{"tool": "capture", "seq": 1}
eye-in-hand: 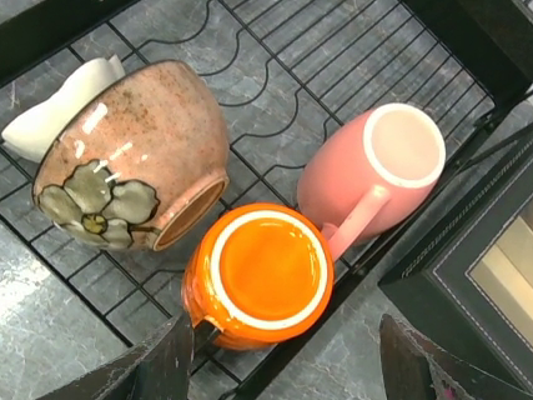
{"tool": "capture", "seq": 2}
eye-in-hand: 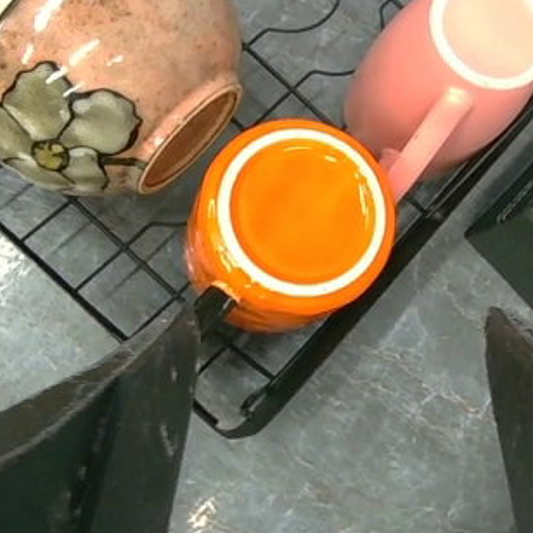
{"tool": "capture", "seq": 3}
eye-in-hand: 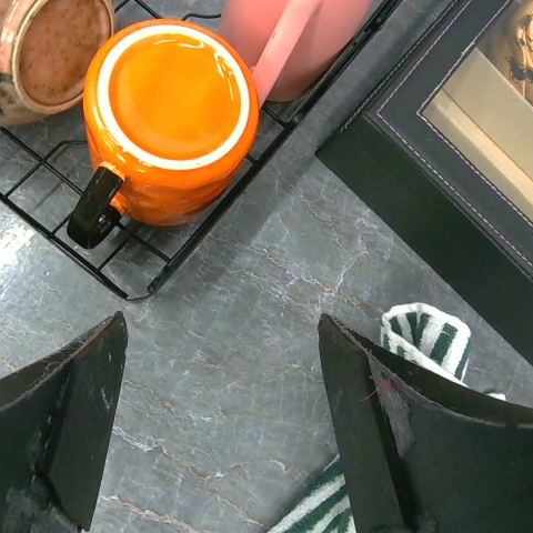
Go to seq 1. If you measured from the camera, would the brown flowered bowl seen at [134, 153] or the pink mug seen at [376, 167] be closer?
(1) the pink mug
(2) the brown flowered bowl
2
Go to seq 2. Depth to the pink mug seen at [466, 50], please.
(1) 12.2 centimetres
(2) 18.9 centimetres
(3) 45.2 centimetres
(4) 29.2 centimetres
4
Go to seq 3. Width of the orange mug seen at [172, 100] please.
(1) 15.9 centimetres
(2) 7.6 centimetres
2
